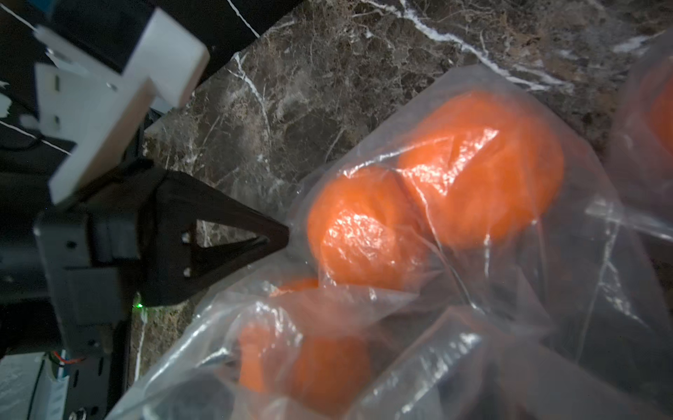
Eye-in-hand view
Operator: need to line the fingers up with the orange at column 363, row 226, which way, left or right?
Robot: Right.
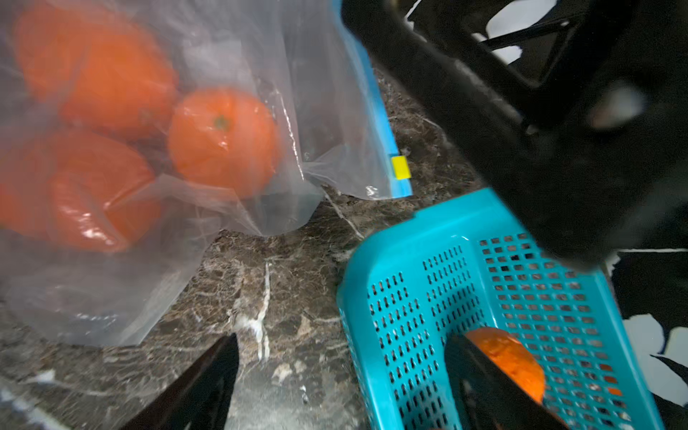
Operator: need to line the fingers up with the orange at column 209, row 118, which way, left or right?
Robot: Left.
